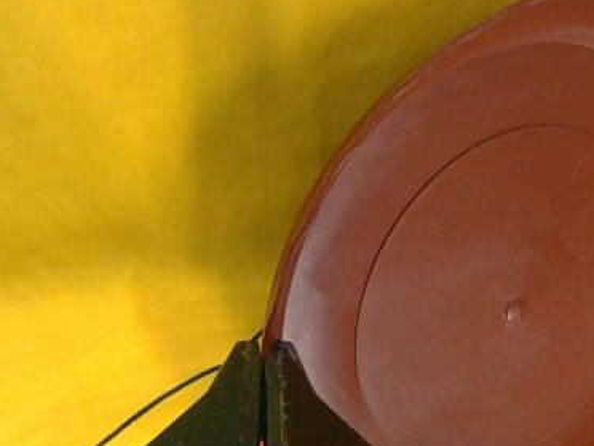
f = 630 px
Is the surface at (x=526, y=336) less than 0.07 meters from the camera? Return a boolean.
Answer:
false
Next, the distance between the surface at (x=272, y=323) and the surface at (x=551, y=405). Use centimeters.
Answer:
roughly 10.7 centimeters
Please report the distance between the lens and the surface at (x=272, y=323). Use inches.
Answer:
roughly 5.6 inches
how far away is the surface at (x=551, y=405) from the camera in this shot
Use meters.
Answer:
roughly 0.196 meters
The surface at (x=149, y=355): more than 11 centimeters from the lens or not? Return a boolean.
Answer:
true
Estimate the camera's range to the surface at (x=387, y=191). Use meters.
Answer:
roughly 0.151 meters
